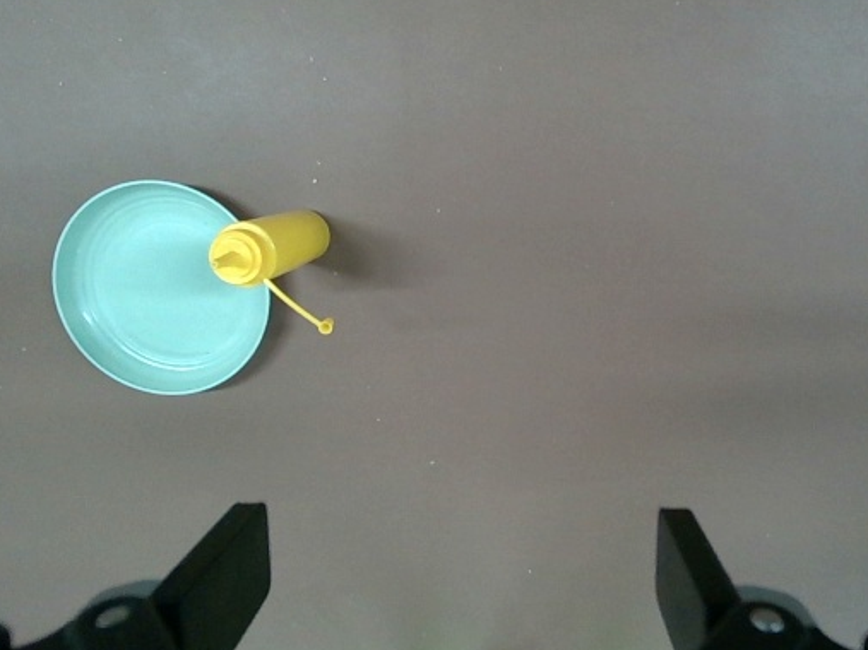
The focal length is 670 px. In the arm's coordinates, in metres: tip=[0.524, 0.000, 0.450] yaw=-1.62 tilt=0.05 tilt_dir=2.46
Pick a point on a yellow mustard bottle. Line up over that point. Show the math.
Yellow mustard bottle: pixel (269, 250)
Where the gripper would land: (511, 268)
Offset right in the image: about -0.165 m
Offset up in the image: about 0.036 m
Image right, in the arm's axes = (cos(yaw), sin(yaw)) = (cos(-1.62), sin(-1.62)) = (-0.049, -0.999)
Image up, in the arm's axes = (-sin(yaw), cos(yaw)) = (0.999, -0.049)
Move = offset right * image right + offset up * image up = -0.165 * (-0.049, -0.999) + 0.036 * (0.999, -0.049) = (0.044, 0.163) m
Target = tip + move = (0.524, 0.000) + (0.044, 0.163) = (0.568, 0.163) m
Distance to move = sqrt(0.044^2 + 0.163^2) = 0.169 m
Lined up already (within 0.02 m)? 0.169 >= 0.02, so no
